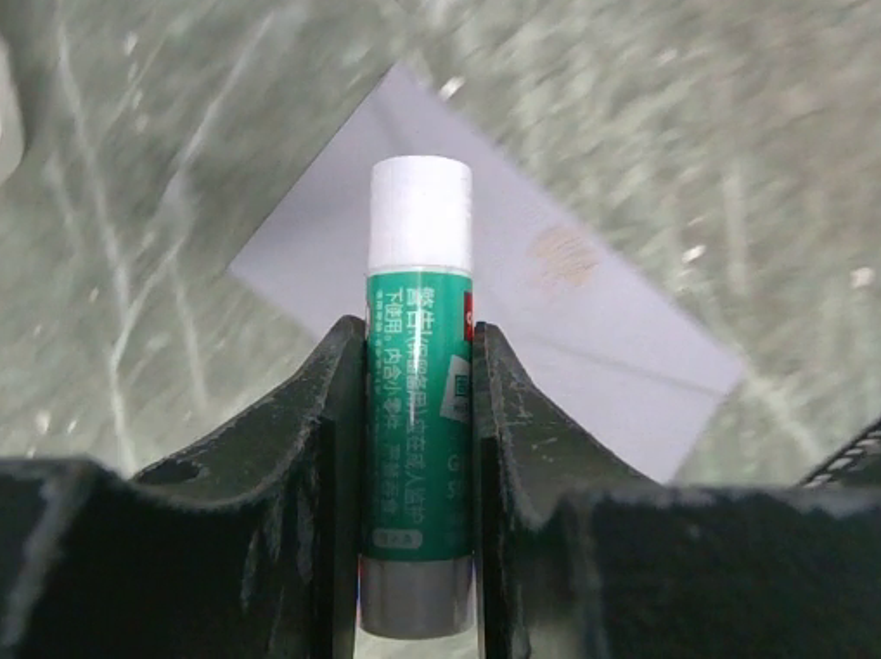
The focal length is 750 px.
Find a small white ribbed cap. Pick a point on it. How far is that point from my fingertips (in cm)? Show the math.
Where the fingertips would meet: at (427, 336), depth ≈ 14.9 cm
Small white ribbed cap: at (421, 184), depth ≈ 13.0 cm
Forward = object depth - fingertip depth = 13.0 - 14.9 = -1.9 cm
Right of the fingertips ≈ 0.0 cm
Down from the fingertips ≈ -2.9 cm
Straight-line distance = sqrt(forward^2 + right^2 + down^2) = sqrt((-1.9)^2 + 0.0^2 + (-2.9)^2) = 3.5 cm
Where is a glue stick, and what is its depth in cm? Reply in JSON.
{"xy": [416, 467], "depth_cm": 11.9}
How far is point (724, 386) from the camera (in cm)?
36.4
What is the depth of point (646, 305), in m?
0.351
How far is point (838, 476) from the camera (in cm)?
38.9
